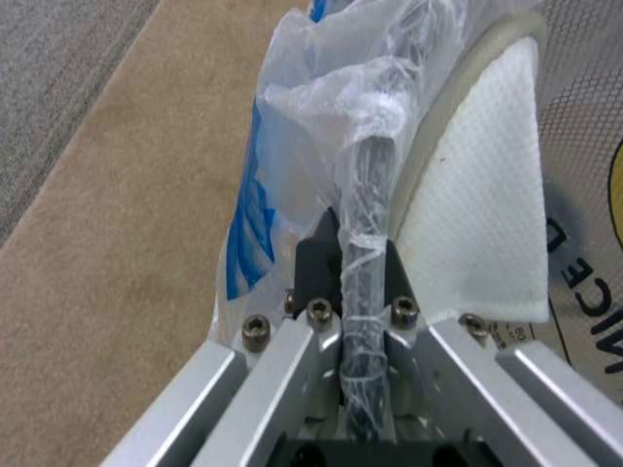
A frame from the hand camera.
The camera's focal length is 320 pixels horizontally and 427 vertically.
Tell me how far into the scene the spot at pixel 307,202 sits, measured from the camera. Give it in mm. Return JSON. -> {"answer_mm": 136}
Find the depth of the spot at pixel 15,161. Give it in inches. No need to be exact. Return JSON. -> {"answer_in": 17}
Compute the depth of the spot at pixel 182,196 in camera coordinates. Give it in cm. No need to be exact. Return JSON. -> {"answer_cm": 45}
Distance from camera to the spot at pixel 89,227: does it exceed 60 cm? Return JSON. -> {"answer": false}
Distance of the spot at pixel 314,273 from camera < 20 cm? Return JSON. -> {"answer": true}
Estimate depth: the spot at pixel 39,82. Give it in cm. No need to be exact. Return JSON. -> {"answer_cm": 49}
